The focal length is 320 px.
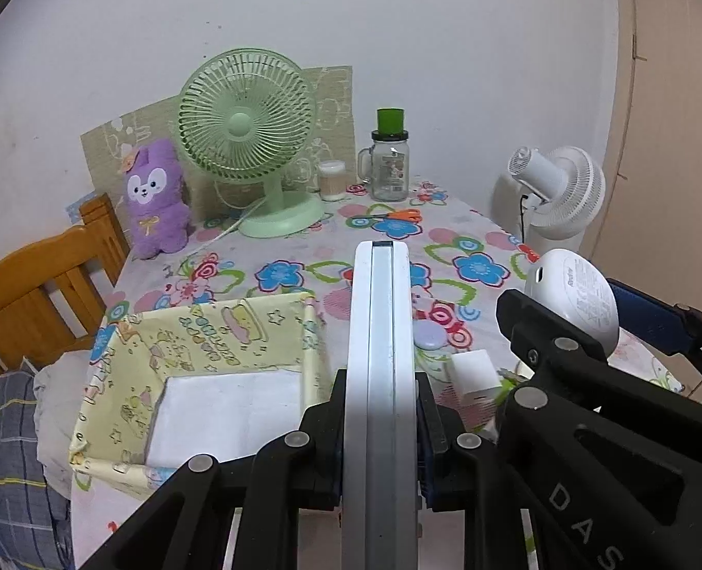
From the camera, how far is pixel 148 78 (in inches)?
16.68

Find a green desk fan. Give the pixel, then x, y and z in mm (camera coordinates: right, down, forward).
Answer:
(247, 136), at (-147, -207, 392)

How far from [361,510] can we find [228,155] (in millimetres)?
462

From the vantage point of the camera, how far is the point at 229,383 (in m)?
0.292

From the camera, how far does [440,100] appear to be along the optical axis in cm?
65.8

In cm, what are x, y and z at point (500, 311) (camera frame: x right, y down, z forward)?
(5.8, 1.0, 11.3)

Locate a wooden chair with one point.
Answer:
(30, 298)

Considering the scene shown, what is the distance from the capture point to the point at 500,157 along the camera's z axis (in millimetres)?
808

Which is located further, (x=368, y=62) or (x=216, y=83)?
(x=368, y=62)

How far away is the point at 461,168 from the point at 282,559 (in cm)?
89.7

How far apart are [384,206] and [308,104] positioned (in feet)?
0.869

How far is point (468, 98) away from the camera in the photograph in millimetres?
670

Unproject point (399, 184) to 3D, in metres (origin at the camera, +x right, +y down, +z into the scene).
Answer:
(0.093, -0.200, 0.598)

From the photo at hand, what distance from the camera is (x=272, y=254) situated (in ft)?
1.624

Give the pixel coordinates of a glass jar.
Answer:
(390, 164)

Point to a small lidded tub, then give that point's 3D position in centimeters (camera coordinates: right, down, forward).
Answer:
[331, 179], at (-4.1, -21.5, 62.2)

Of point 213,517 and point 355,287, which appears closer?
point 213,517

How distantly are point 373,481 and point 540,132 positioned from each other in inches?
42.46

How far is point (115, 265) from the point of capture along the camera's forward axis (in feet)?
1.829

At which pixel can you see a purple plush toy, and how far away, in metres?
[155, 200], 0.488 metres

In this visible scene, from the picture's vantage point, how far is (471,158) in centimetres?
78.2
